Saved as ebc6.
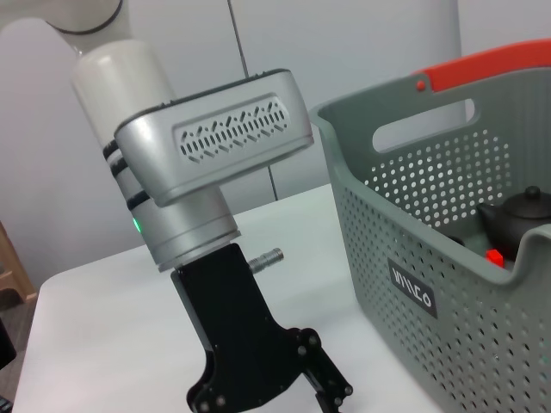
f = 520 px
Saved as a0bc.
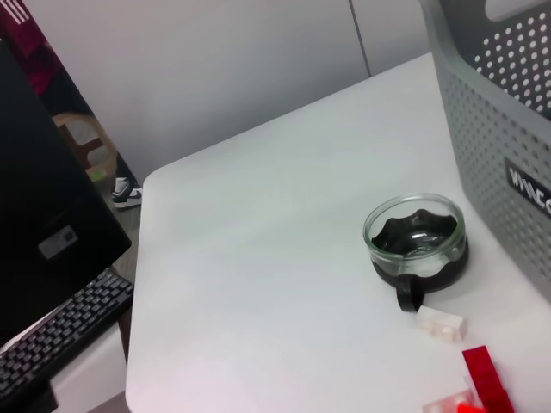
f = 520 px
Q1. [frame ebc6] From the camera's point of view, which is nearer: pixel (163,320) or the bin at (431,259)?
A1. bin at (431,259)

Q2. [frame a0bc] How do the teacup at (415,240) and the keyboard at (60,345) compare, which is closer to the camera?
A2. teacup

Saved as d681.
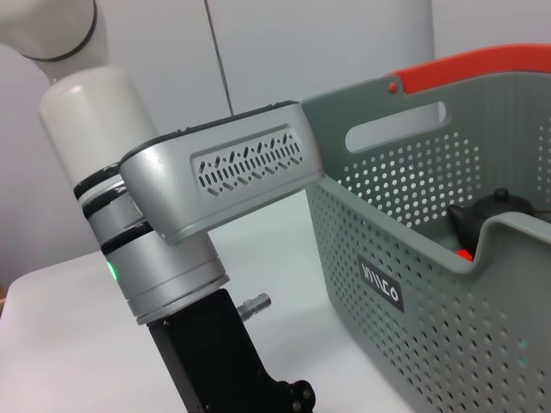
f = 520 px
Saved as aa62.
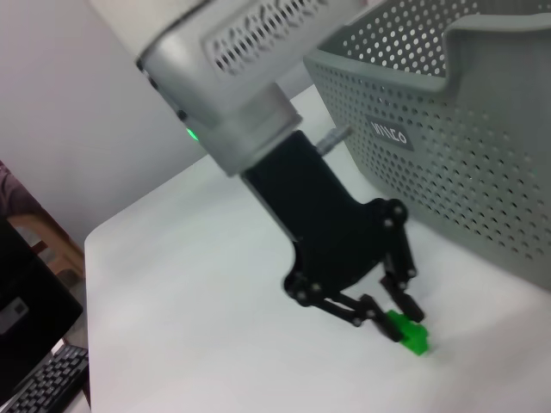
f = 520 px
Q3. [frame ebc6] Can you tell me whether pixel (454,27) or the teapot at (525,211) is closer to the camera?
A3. teapot at (525,211)

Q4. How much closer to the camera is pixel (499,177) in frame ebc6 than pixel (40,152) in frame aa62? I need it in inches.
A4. 9.2

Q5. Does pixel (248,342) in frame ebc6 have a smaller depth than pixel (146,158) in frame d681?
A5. Nope

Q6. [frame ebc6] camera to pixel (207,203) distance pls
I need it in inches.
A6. 12.2

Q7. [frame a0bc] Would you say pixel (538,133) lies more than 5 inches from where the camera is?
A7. Yep

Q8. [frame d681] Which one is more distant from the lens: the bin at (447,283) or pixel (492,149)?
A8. pixel (492,149)

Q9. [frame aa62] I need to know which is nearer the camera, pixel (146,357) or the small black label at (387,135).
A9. small black label at (387,135)

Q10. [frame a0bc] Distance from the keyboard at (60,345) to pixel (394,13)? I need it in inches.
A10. 26.8

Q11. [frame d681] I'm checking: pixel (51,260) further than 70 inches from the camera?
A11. Nope

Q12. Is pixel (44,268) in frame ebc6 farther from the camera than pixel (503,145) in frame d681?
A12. Yep

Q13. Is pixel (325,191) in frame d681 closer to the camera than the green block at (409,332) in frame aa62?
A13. Nope

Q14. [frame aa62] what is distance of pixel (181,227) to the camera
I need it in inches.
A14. 25.5

